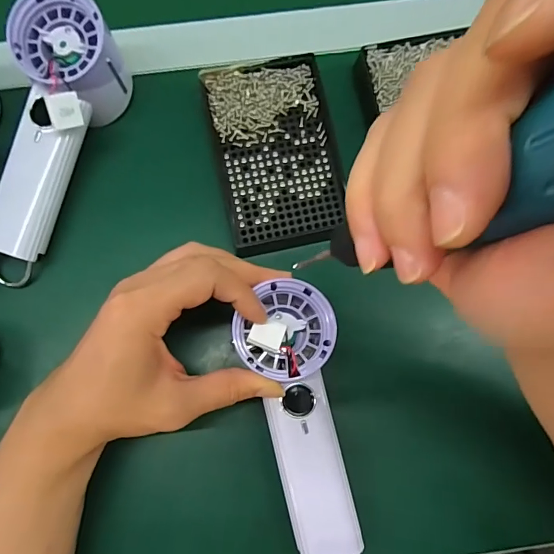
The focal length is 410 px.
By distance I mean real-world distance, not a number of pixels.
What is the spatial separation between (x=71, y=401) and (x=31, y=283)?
0.13 metres

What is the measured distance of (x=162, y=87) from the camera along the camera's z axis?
0.35 meters

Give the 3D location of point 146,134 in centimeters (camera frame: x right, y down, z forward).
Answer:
(-10.8, -11.3, 35.5)

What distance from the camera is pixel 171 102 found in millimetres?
360

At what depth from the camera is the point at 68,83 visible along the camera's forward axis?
0.917 feet

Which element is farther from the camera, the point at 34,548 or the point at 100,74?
the point at 100,74

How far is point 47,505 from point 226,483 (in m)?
0.12

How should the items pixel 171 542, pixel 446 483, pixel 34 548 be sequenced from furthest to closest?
pixel 446 483
pixel 171 542
pixel 34 548

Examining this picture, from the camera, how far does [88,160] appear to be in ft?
1.08

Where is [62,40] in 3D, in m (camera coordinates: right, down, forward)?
(-0.144, -0.154, 0.293)

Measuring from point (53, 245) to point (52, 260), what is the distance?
11 millimetres

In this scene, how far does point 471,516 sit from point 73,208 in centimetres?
37.1

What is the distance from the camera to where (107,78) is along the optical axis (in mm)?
301

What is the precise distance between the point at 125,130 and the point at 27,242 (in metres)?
0.12

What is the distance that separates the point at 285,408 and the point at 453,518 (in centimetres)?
15.5

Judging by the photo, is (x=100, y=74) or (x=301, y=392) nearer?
(x=301, y=392)

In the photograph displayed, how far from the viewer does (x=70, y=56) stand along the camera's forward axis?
0.29 metres

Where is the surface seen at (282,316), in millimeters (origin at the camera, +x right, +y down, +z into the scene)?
(3, 27, 263)

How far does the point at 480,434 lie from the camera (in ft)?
0.96

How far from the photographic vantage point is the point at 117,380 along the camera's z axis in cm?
20.8

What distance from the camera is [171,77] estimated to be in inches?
13.96

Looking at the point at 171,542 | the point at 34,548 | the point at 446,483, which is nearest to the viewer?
the point at 34,548

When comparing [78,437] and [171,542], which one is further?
[171,542]
